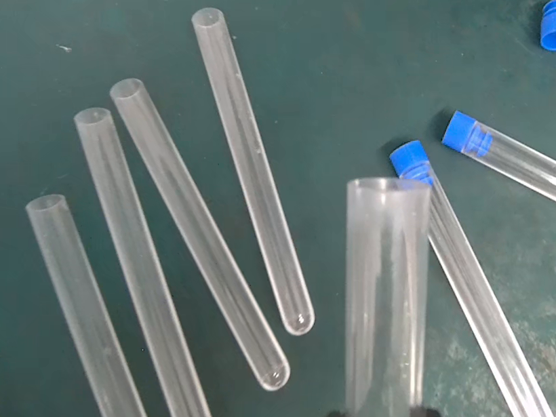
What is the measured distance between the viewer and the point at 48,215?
241 mm

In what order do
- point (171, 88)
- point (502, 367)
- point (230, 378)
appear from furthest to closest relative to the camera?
1. point (171, 88)
2. point (230, 378)
3. point (502, 367)

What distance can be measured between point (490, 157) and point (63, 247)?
200 mm

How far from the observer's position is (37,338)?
23.3cm

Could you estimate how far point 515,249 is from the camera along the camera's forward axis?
0.606ft

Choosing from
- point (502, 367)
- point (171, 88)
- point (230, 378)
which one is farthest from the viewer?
point (171, 88)

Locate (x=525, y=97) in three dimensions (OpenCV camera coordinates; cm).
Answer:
(11.6, -4.9, 19.2)

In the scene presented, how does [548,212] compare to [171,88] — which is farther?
[171,88]

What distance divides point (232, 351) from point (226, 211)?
5.8cm

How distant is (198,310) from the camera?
0.216 metres

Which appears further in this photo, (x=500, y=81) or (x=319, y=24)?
(x=319, y=24)

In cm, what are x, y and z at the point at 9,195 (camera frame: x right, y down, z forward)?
(-12.1, -0.7, 24.8)

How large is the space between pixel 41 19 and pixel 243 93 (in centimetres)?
11.2

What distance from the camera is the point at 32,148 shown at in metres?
0.249

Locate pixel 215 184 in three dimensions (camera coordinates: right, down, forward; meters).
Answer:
(-0.026, -0.011, 0.223)

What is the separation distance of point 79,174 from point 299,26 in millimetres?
123

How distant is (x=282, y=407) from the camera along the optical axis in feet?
0.660

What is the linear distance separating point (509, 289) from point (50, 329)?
0.669ft

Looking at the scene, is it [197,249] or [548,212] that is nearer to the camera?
[548,212]

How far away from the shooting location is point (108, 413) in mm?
219

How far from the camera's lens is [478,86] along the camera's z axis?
7.83 inches

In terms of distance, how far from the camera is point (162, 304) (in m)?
0.220
